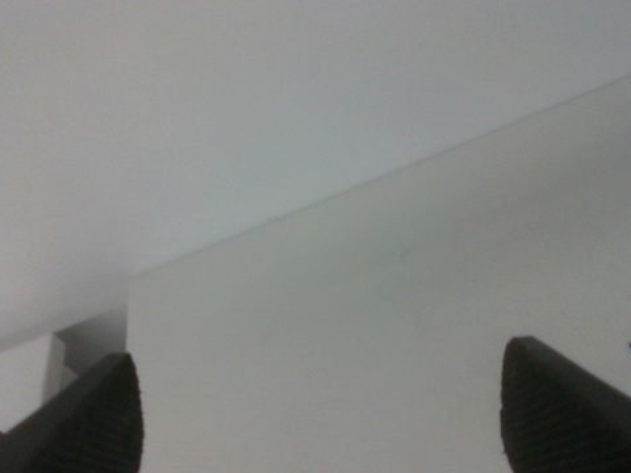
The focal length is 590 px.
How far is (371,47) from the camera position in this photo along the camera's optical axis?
565 mm

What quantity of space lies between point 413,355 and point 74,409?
0.422 meters

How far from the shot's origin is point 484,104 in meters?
0.636

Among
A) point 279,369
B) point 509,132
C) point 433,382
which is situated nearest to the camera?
point 433,382

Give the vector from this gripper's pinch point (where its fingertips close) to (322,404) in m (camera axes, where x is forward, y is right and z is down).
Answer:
(0.366, 0.004, 0.106)

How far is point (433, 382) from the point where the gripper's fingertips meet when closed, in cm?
36.9

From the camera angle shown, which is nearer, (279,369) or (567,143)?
(279,369)

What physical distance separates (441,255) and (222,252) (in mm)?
249

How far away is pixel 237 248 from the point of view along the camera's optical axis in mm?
666

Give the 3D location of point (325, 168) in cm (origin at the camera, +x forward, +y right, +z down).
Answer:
(64.1, 1.1, -7.3)

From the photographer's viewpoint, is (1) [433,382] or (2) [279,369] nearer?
(1) [433,382]

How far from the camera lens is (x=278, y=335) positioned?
55.2 cm

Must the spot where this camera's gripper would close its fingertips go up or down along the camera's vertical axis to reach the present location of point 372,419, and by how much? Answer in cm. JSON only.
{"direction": "down", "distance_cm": 11.1}

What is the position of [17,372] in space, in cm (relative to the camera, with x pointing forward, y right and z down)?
(61.8, -31.0, 14.2)

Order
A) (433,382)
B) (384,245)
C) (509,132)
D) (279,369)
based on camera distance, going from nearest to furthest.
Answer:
1. (433,382)
2. (279,369)
3. (384,245)
4. (509,132)

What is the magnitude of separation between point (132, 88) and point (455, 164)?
34.2 cm

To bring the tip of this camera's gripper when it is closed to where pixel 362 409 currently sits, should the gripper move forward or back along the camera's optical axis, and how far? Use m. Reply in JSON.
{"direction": "forward", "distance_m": 0.351}

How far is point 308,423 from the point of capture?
478 mm

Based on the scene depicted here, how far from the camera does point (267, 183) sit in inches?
25.07

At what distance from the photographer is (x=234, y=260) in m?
0.652

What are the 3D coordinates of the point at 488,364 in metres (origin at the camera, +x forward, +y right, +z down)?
(0.462, 0.133, 0.099)

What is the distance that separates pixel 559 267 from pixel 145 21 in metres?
0.408

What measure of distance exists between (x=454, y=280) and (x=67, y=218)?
1.288ft

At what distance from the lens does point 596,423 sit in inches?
3.44

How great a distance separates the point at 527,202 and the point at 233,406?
13.13 inches

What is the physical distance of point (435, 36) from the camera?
571 millimetres

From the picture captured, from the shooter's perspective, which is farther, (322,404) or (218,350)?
(218,350)
